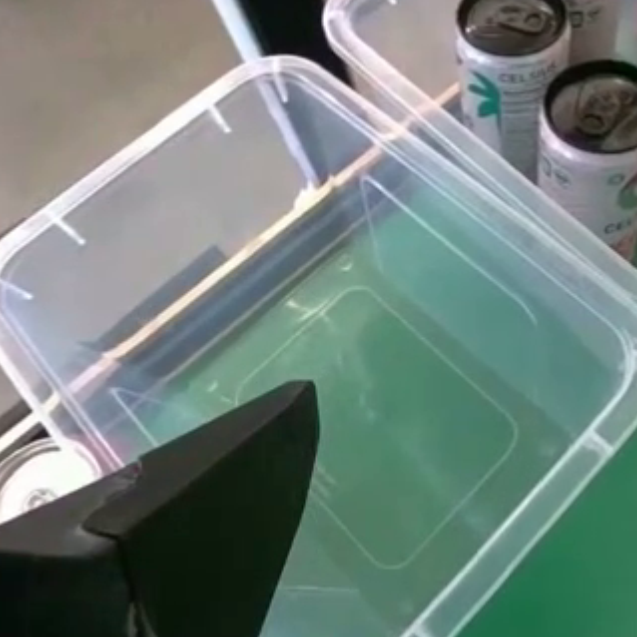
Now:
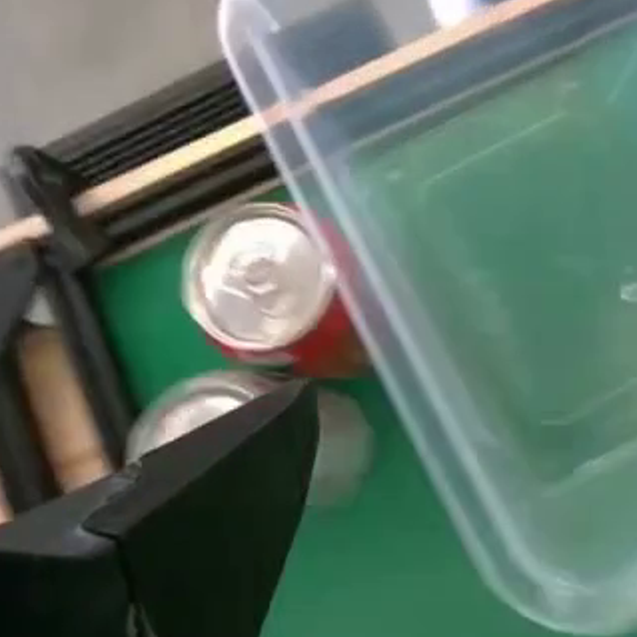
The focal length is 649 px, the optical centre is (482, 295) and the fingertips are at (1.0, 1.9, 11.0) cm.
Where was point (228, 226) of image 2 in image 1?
[18, 466]
